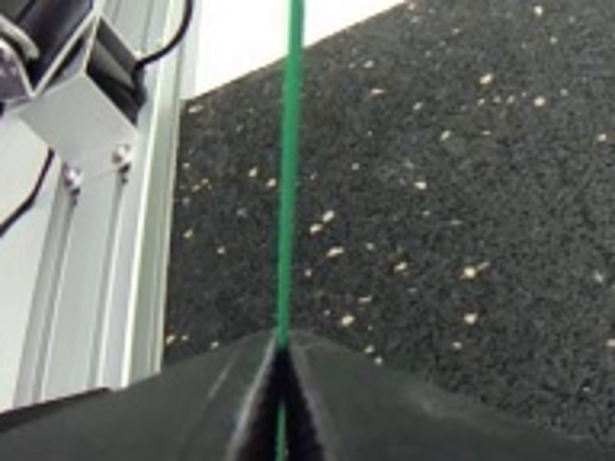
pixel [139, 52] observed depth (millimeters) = 510
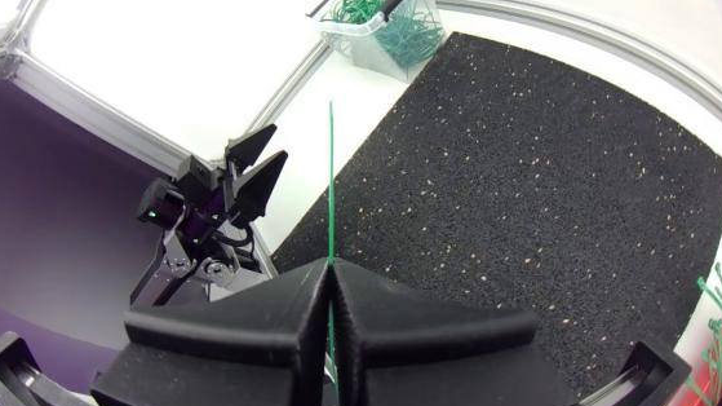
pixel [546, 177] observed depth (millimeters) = 328
